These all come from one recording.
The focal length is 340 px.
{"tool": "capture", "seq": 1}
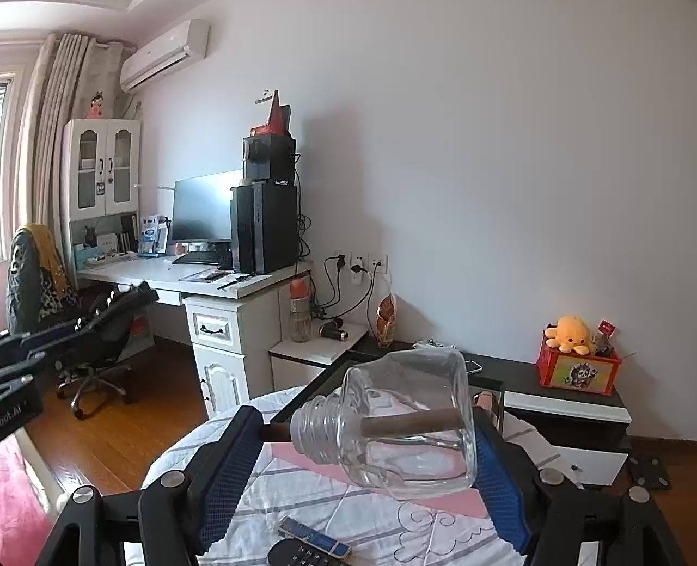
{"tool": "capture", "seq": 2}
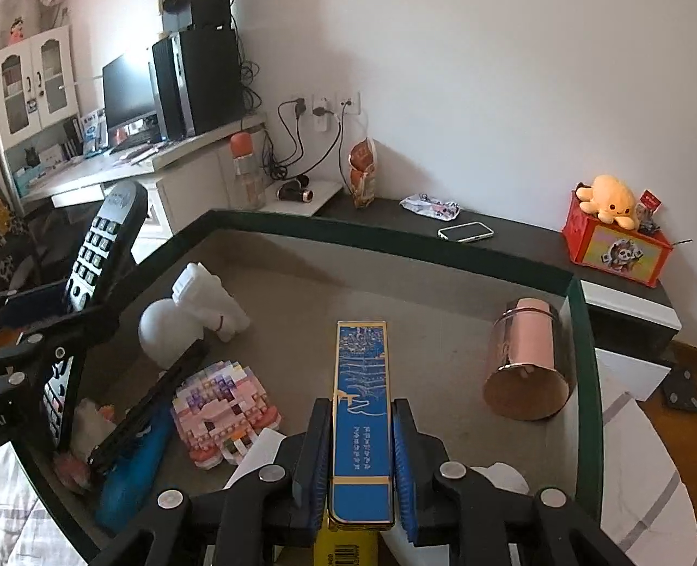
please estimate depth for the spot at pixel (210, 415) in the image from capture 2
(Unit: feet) About 0.5 ft from the camera.
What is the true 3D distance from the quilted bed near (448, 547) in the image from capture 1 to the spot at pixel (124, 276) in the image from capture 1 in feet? It's about 5.7 ft.
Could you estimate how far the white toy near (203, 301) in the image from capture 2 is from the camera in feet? The camera is 0.6 ft from the white toy near (203, 301) in the image from capture 2.
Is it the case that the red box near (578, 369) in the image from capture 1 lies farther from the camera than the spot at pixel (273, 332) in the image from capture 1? No.
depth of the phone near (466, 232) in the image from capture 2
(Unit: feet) That's 3.1 ft.
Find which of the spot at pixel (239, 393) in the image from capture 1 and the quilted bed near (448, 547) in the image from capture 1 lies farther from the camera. The spot at pixel (239, 393) in the image from capture 1 is the more distant one.
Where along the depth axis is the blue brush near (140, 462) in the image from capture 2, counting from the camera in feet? I'd say 0.4 ft.
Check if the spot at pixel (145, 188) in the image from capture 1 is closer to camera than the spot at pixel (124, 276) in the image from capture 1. No.
